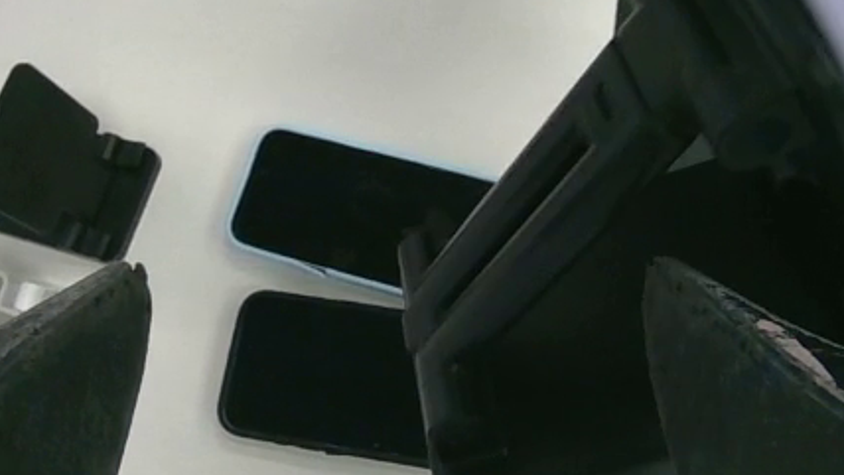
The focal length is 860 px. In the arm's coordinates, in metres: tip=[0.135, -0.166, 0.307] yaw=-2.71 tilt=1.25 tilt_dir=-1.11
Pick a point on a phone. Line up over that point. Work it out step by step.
Phone: pixel (318, 383)
Going straight down, the gripper lands at: (410, 318)
Offset right in the picture ≈ -0.069 m
Offset up in the picture ≈ 0.018 m (as if seen from straight overhead; perspective puts the point's pixel below the landing spot)
Picture right, in the arm's axes = (cos(yaw), sin(yaw)) = (cos(-2.71), sin(-2.71)) = (-0.908, -0.418)
Picture up, in the arm's axes = (-sin(yaw), cos(yaw)) = (0.418, -0.908)
Move = offset right * picture right + offset up * picture up = -0.069 * (-0.908, -0.418) + 0.018 * (0.418, -0.908) = (0.070, 0.012) m
Goal = tip + move = (0.135, -0.166) + (0.070, 0.012) = (0.205, -0.154) m
Distance to move = sqrt(0.070^2 + 0.012^2) = 0.071 m
Lined up before moving (within 0.02 m)? 0.071 >= 0.02, so no
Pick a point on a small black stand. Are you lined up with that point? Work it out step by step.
Small black stand: pixel (44, 180)
Going straight down, the gripper lands at: (410, 318)
Offset right in the picture ≈ -0.201 m
Offset up in the picture ≈ 0.114 m
Picture right, in the arm's axes = (cos(yaw), sin(yaw)) = (cos(-2.71), sin(-2.71)) = (-0.908, -0.418)
Picture up, in the arm's axes = (-sin(yaw), cos(yaw)) = (0.418, -0.908)
Move = offset right * picture right + offset up * picture up = -0.201 * (-0.908, -0.418) + 0.114 * (0.418, -0.908) = (0.230, -0.019) m
Goal = tip + move = (0.135, -0.166) + (0.230, -0.019) = (0.365, -0.185) m
Distance to move = sqrt(0.230^2 + (-0.019)^2) = 0.231 m
Lined up (within 0.02 m)? 0.231 >= 0.02, so no
